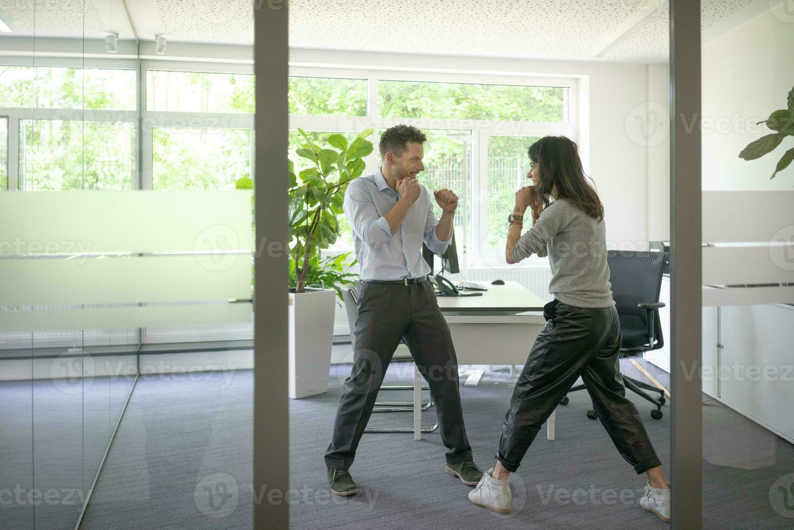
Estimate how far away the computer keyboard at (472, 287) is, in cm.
381.4
